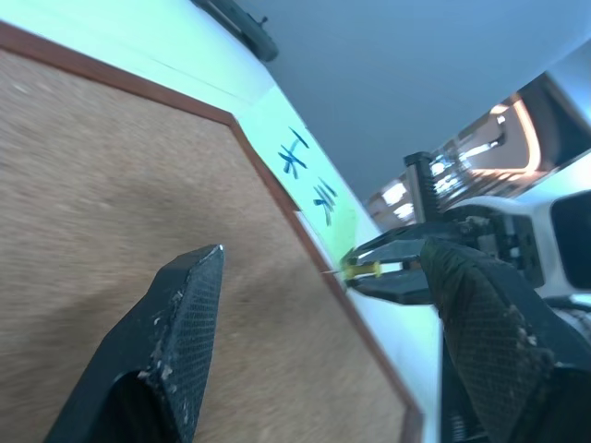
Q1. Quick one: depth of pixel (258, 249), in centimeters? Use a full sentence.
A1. The camera is separated from pixel (258, 249) by 22.4 centimeters.

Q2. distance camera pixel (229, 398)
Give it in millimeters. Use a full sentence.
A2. Measured from the camera, pixel (229, 398) is 139 millimeters away.

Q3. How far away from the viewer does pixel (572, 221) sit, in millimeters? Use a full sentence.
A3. The distance from the camera to pixel (572, 221) is 157 millimeters.

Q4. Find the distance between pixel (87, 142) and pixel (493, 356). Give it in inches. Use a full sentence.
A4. Between pixel (87, 142) and pixel (493, 356), the distance is 6.6 inches.

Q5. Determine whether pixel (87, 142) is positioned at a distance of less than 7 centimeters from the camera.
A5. No

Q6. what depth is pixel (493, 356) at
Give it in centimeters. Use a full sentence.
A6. The camera is separated from pixel (493, 356) by 6.8 centimeters.

